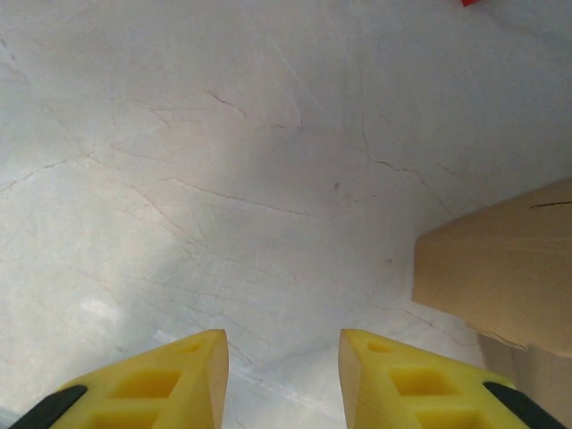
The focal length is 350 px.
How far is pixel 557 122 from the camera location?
24.4 cm

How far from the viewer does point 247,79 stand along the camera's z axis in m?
0.207

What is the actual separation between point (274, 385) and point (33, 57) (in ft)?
0.769

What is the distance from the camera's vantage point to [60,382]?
7.83 inches

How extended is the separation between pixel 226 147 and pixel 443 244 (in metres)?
0.140

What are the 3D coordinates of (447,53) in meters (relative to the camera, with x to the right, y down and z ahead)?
(0.109, -0.106, 0.227)

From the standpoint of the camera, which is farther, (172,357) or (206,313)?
(206,313)

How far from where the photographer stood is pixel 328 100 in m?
0.216

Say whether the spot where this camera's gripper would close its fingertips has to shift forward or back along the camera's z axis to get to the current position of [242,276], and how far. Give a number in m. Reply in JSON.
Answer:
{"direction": "forward", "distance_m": 0.120}

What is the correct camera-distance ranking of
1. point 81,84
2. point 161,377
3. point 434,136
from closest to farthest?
point 161,377, point 81,84, point 434,136

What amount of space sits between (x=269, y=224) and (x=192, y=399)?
6.11 inches

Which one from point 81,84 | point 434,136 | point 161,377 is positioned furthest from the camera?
point 434,136

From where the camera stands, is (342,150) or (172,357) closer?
(172,357)

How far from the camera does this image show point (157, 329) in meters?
0.206

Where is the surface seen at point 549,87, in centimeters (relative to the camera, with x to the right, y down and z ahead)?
(18.6, -8.9, 24.1)

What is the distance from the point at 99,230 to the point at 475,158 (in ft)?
0.793

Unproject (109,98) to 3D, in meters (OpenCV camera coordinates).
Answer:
(-0.096, -0.065, 0.195)

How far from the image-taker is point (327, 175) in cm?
21.8

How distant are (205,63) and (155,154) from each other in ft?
0.195

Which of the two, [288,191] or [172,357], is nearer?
[172,357]

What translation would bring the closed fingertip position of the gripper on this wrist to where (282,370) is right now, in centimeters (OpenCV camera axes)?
(0.0, 6.2, 12.8)

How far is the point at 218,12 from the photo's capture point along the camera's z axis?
0.202 metres

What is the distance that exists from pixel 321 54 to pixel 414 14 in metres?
0.068

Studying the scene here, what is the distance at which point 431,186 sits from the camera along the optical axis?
0.756 feet

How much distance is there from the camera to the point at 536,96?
0.240 metres

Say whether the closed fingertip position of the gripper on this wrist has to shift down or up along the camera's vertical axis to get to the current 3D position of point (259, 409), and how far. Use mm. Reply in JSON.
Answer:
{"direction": "down", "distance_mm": 87}

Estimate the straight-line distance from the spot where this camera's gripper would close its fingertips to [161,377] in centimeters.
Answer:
3.3
